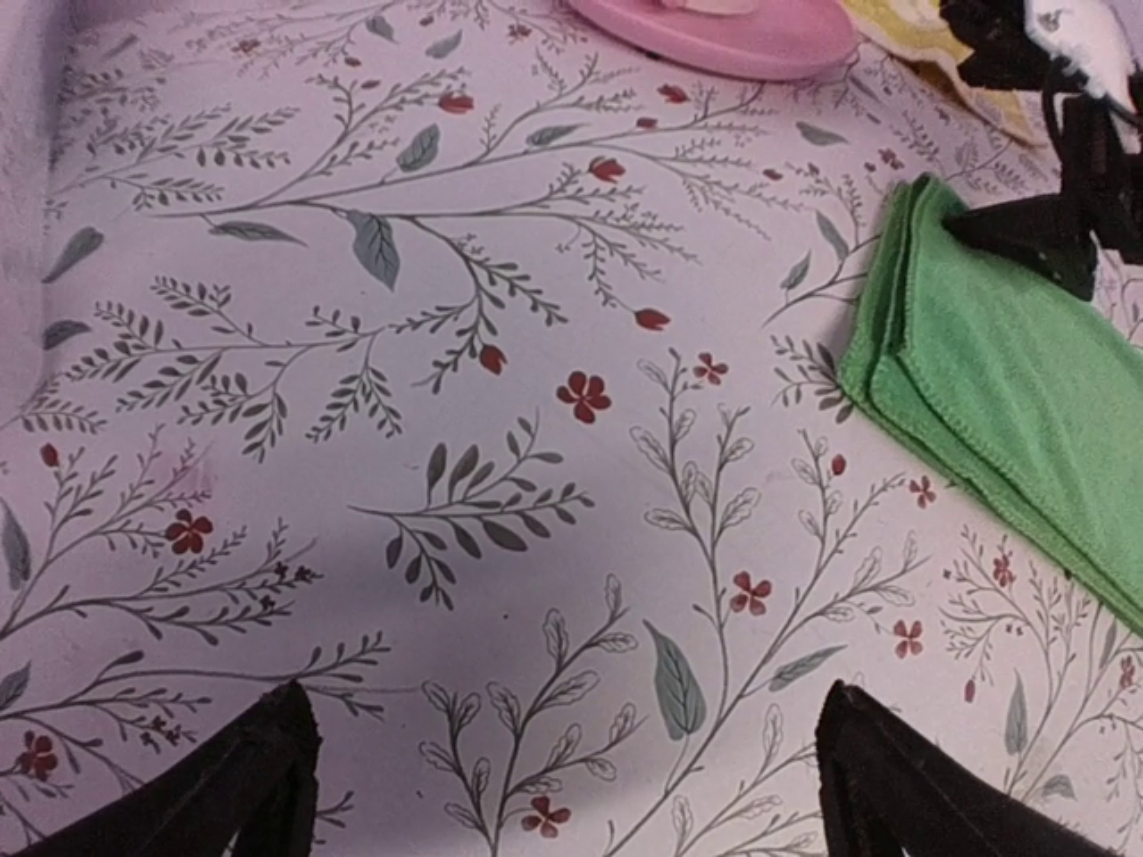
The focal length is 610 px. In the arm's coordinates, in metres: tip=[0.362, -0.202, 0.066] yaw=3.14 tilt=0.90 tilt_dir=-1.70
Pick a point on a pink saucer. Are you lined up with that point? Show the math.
Pink saucer: pixel (792, 40)
Spot straight below the gripper: (530, 713)
Error right in the picture ≈ 0.148 m
Error up in the picture ≈ 0.348 m
Picture right, in the arm's axes = (cos(yaw), sin(yaw)) = (cos(3.14), sin(3.14)) = (-1.000, 0.002)
Picture up, in the arm's axes = (-sin(yaw), cos(yaw)) = (-0.002, -1.000)
Move = error right × picture right + error up × picture up = 0.148 × (-1.000, 0.002) + 0.348 × (-0.002, -1.000) = (-0.149, -0.348) m
Goal = tip + move = (0.362, -0.202) + (-0.149, -0.348) = (0.213, -0.550) m
Distance to move = √((-0.149)² + (-0.348)²) = 0.379 m
Lined up (within 0.02 m)? 0.379 ≥ 0.02, so no
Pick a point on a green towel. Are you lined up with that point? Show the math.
Green towel: pixel (997, 375)
Spot straight below the gripper: (530, 713)
Error right in the picture ≈ 0.186 m
Error up in the picture ≈ 0.111 m
Picture right, in the arm's axes = (cos(yaw), sin(yaw)) = (cos(3.14), sin(3.14)) = (-1.000, 0.002)
Picture up, in the arm's axes = (-sin(yaw), cos(yaw)) = (-0.002, -1.000)
Move = error right × picture right + error up × picture up = 0.186 × (-1.000, 0.002) + 0.111 × (-0.002, -1.000) = (-0.186, -0.111) m
Goal = tip + move = (0.362, -0.202) + (-0.186, -0.111) = (0.176, -0.313) m
Distance to move = √((-0.186)² + (-0.111)²) = 0.217 m
Lined up (within 0.02 m)? 0.217 ≥ 0.02, so no
